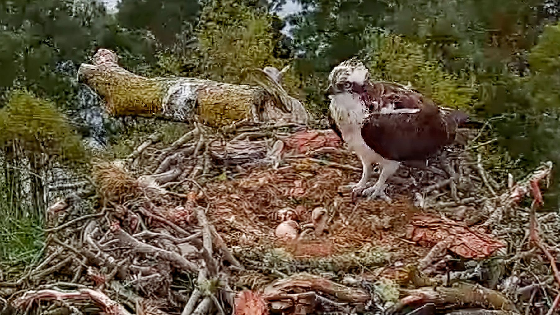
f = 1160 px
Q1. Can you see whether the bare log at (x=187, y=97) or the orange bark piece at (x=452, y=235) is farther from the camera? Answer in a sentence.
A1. Between the bare log at (x=187, y=97) and the orange bark piece at (x=452, y=235), the more distant from the lens is the bare log.

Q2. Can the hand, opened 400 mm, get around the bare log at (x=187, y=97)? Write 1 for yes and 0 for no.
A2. 1

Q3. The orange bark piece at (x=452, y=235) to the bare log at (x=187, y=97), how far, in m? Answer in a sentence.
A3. The bare log at (x=187, y=97) lies at a distance from the orange bark piece at (x=452, y=235) of about 1.619 m.

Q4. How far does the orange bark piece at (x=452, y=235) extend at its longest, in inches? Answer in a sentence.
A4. Physically, the orange bark piece at (x=452, y=235) is about 11.1 in in length.

